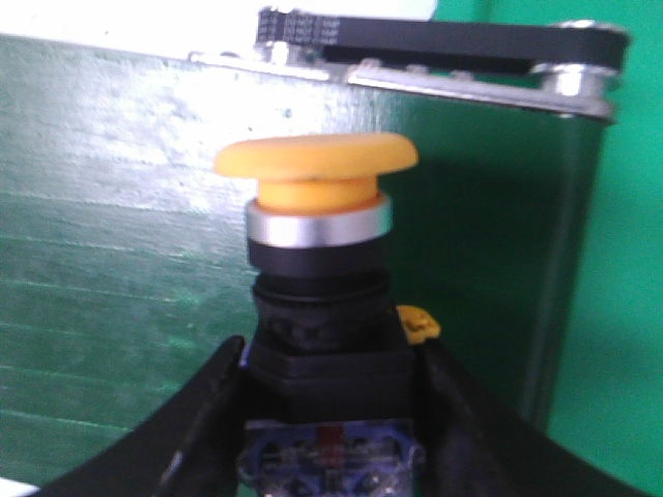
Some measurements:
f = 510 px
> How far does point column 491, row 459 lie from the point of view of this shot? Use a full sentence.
From where the picture was taken, point column 491, row 459 is about 2.7 inches away.
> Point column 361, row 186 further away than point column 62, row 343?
No.
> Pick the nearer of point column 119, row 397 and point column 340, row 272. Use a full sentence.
Between point column 340, row 272 and point column 119, row 397, the nearer to the camera turns out to be point column 340, row 272.
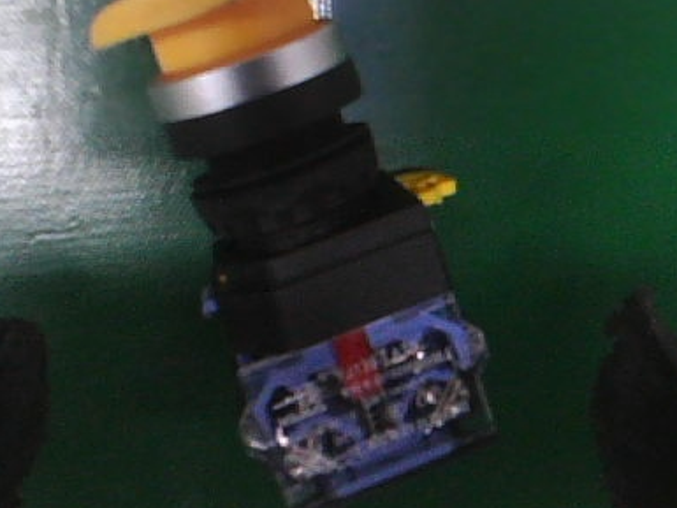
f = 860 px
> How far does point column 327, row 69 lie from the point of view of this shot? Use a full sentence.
From where the picture was taken, point column 327, row 69 is about 4.5 inches away.
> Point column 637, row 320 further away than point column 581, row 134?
No.
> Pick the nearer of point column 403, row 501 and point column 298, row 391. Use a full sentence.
Between point column 298, row 391 and point column 403, row 501, the nearer to the camera turns out to be point column 298, row 391.
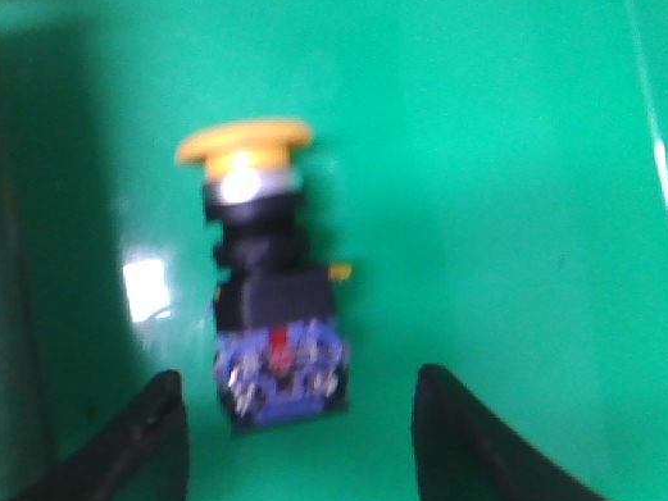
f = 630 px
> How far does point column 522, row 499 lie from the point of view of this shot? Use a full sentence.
From where the picture was taken, point column 522, row 499 is about 2.9 inches away.
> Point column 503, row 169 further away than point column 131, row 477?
Yes.
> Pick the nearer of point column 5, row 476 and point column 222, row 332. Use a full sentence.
Between point column 222, row 332 and point column 5, row 476, the nearer to the camera turns out to be point column 5, row 476.
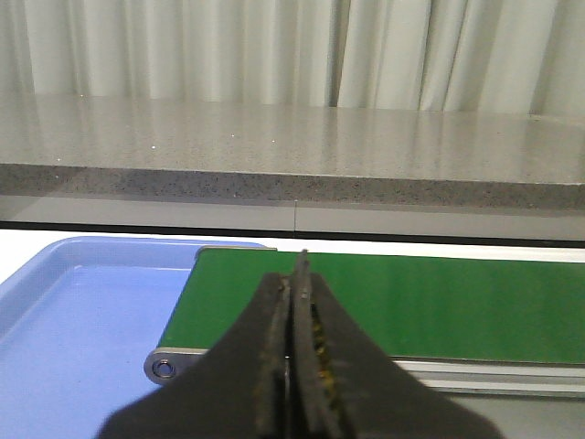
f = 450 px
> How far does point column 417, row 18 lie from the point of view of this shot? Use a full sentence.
From where the picture was taken, point column 417, row 18 is about 43.4 inches away.
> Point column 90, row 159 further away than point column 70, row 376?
Yes.
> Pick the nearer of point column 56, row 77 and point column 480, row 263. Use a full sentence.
Between point column 480, row 263 and point column 56, row 77, the nearer to the camera turns out to be point column 480, row 263.
